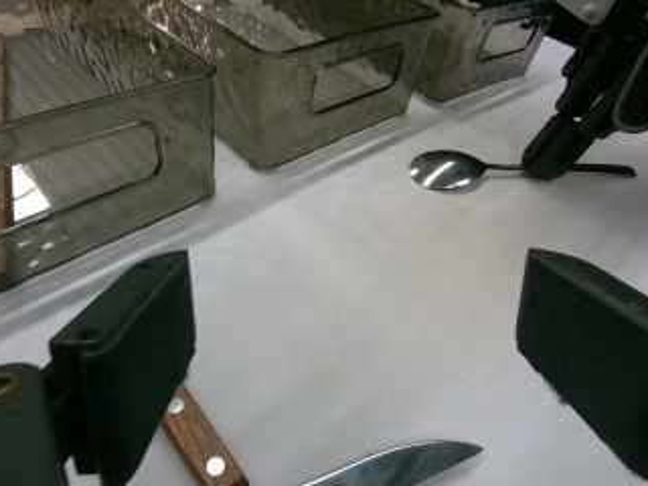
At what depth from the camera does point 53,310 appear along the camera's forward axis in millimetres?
190

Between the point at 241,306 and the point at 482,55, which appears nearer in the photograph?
the point at 241,306

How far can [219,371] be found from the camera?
182 millimetres

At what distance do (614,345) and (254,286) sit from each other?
16.5 centimetres

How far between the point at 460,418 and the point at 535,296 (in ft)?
0.37

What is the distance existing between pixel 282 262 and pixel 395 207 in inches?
3.37

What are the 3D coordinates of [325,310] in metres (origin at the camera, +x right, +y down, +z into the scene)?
(0.000, 0.032, 0.211)

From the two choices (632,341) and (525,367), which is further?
(525,367)

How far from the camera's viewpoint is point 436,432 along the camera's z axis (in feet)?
0.58

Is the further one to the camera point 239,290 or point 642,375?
point 239,290

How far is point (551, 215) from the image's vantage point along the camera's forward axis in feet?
0.95

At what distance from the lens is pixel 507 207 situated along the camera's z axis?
11.34 inches

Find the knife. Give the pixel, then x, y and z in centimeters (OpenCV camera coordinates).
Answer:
(389, 464), at (2.4, 8.1, 15.9)

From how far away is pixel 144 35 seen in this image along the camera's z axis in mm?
239

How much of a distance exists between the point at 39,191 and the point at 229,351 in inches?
5.49

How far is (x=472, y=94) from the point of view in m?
0.40

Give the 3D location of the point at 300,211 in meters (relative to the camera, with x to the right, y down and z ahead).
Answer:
(-0.014, -0.018, 0.257)

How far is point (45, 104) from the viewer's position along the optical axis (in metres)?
0.29
